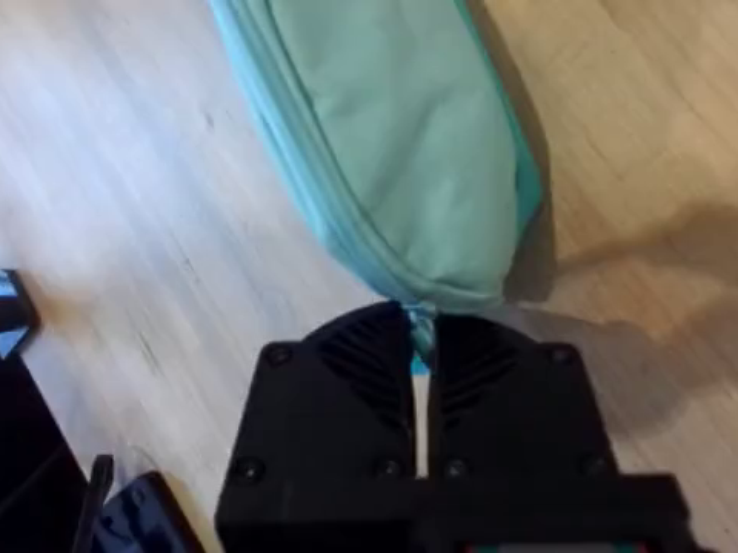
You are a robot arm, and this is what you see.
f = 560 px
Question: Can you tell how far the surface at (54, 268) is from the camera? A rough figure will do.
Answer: 37 centimetres

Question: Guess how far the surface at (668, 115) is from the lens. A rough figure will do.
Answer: 18 centimetres

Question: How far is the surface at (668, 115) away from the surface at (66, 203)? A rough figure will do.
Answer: 33 centimetres

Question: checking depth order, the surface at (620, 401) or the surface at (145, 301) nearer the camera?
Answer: the surface at (620, 401)

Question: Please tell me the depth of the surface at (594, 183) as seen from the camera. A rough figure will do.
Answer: 20 centimetres

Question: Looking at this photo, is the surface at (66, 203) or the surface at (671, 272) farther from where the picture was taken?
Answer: the surface at (66, 203)

